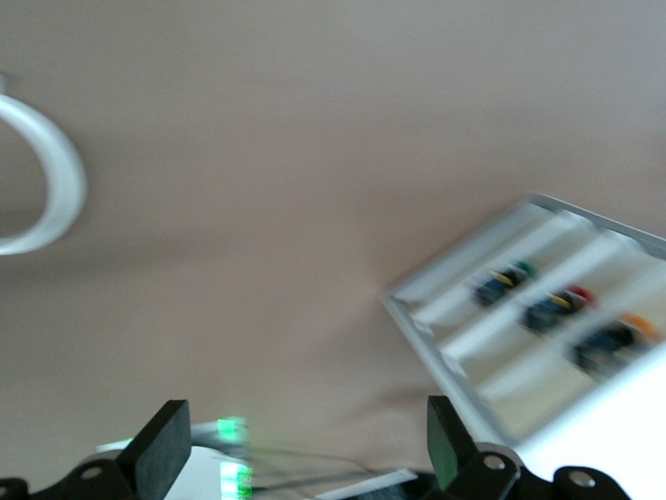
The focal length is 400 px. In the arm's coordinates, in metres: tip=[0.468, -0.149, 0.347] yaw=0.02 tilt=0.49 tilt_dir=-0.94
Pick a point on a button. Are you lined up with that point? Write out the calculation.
Button: pixel (616, 341)
Spot straight below the gripper: (236, 172)
Offset right in the picture ~ 0.344 m
Offset up in the picture ~ -0.144 m
Picture right, in the arm's axes = (cos(yaw), sin(yaw)) = (cos(0.02), sin(0.02)) = (1.000, 0.020)
Picture up, in the arm's axes = (-sin(yaw), cos(yaw)) = (-0.020, 1.000)
Move = offset right * picture right + offset up * picture up = 0.344 * (1.000, 0.020) + (-0.144) * (-0.020, 1.000) = (0.347, -0.137) m
New position = tip + move = (0.468, -0.149) + (0.347, -0.137) = (0.815, -0.286) m
Length of the move = sqrt(0.347**2 + (-0.137)**2) = 0.373 m
Lined up (within 0.02 m)? 0.373 >= 0.02, so no
